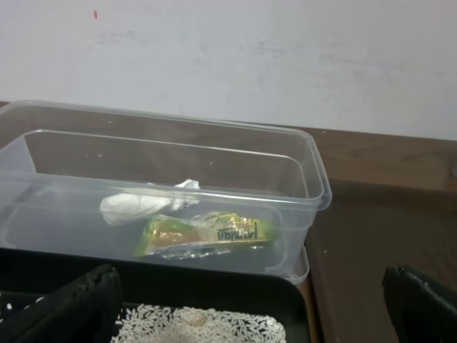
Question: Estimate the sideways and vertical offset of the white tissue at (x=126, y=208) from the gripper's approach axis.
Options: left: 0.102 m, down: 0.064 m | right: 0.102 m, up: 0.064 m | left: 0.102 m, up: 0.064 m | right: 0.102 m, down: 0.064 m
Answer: left: 0.102 m, down: 0.064 m

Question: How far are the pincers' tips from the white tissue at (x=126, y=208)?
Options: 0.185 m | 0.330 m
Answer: 0.185 m

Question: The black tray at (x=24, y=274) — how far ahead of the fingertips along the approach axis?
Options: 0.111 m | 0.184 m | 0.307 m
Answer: 0.111 m

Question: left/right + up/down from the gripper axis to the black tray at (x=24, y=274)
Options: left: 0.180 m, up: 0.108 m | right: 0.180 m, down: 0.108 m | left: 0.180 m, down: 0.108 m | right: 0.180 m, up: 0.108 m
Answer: left: 0.180 m, down: 0.108 m

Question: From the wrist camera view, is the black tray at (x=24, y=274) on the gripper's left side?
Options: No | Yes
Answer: Yes

